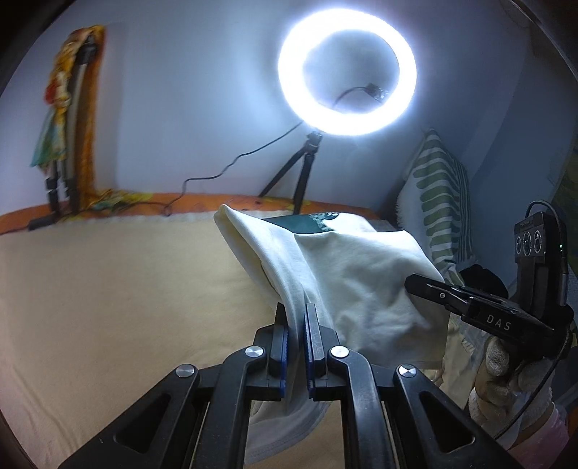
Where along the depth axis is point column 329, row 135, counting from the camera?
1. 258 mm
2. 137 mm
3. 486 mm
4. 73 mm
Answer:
3
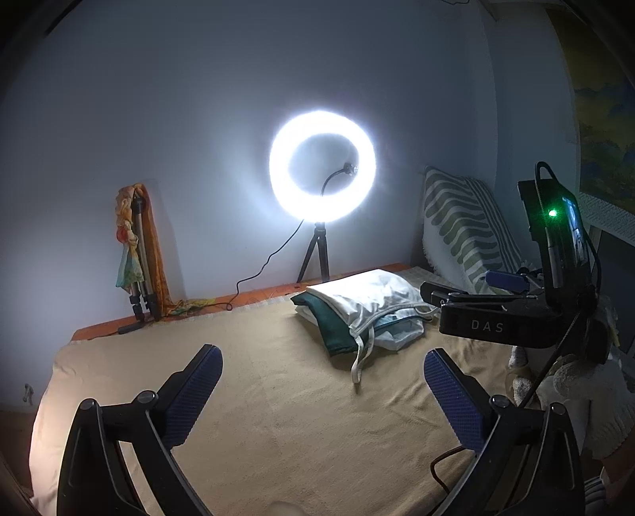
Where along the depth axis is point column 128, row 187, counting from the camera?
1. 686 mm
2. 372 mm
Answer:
2
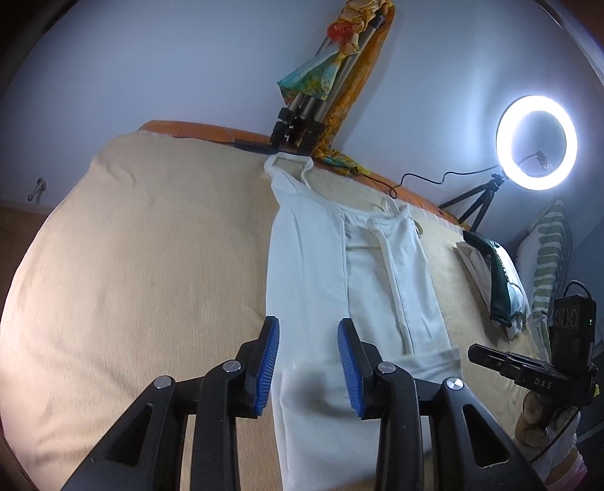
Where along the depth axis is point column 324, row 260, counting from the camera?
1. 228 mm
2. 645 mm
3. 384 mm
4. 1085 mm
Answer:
1
